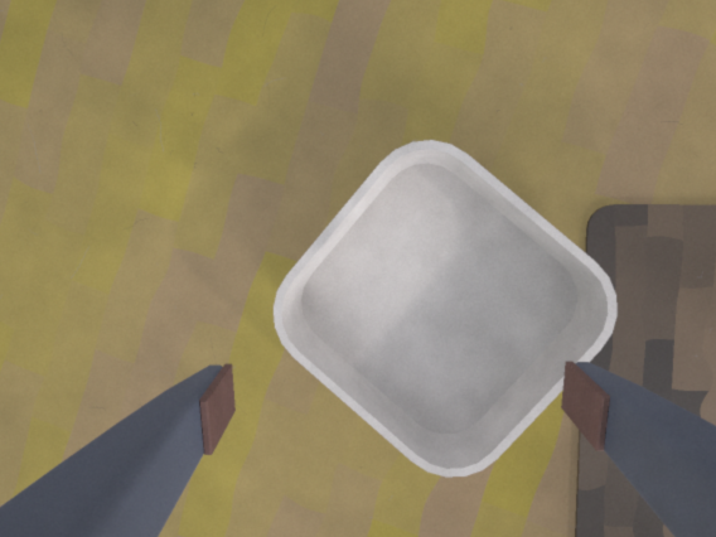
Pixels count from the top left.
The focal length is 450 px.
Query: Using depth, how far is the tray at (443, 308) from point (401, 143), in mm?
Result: 85 millimeters
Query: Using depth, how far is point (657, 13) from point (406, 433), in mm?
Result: 229 millimeters
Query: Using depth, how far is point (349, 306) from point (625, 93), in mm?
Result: 168 millimeters
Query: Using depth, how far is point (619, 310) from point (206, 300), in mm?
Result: 209 millimeters
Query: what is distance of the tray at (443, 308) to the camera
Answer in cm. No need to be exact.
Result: 23 centimeters
